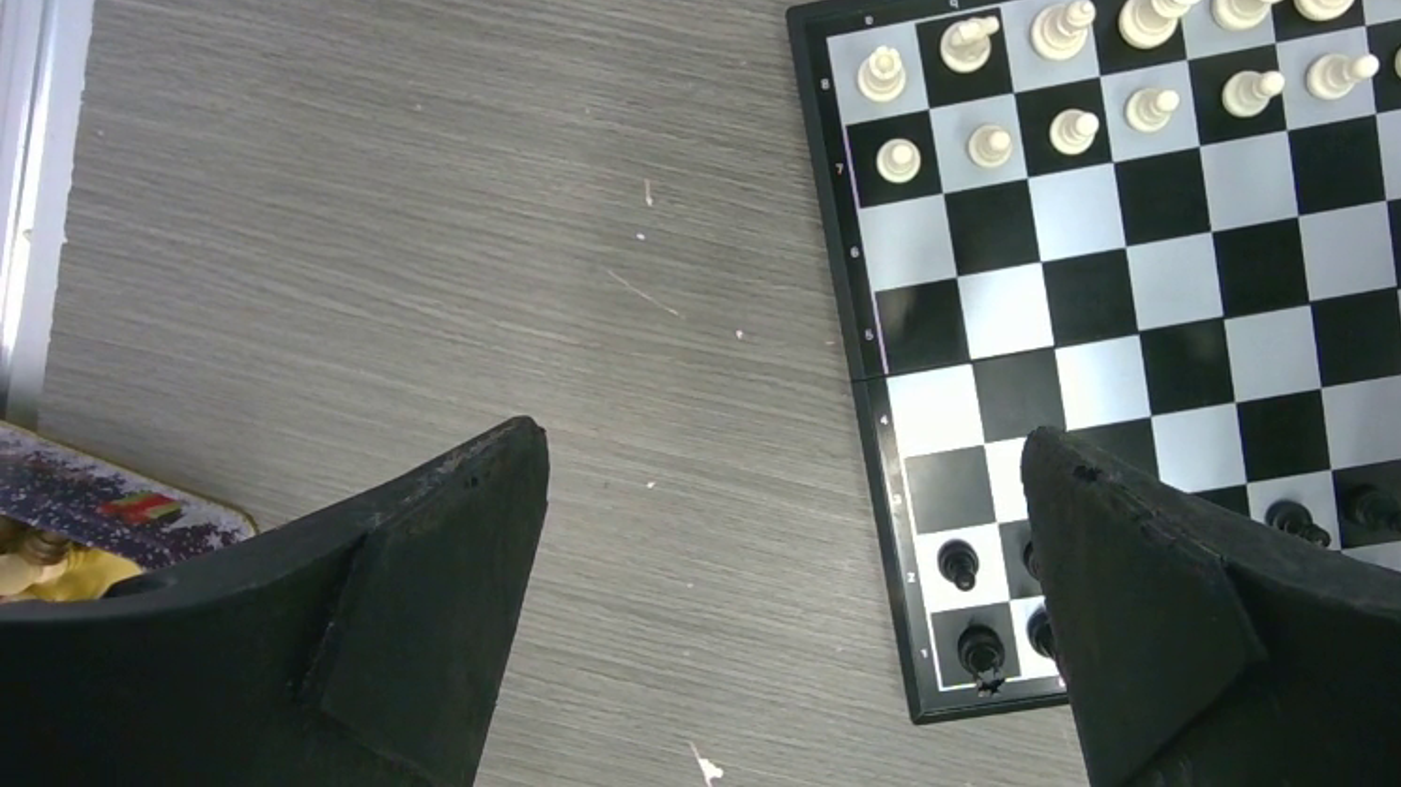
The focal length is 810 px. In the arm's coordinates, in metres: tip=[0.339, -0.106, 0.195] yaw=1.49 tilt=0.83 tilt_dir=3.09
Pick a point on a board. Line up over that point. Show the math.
Board: pixel (1268, 293)
Where the gripper would land: (802, 364)
Error right in the picture ≈ 0.172 m
Error up in the picture ≈ 0.028 m
Picture right, in the arm's axes = (cos(yaw), sin(yaw)) = (cos(1.49), sin(1.49)) = (0.081, 0.997)
Picture up, in the arm's axes = (-sin(yaw), cos(yaw)) = (-0.997, 0.081)
Move = error right × picture right + error up × picture up = 0.172 × (0.081, 0.997) + 0.028 × (-0.997, 0.081) = (-0.014, 0.174) m
Target = tip + move = (0.339, -0.106) + (-0.014, 0.174) = (0.325, 0.068) m
Length of the move = √((-0.014)² + 0.174²) = 0.175 m
Lined up before moving (within 0.02 m)? 0.175 ≥ 0.02, so no
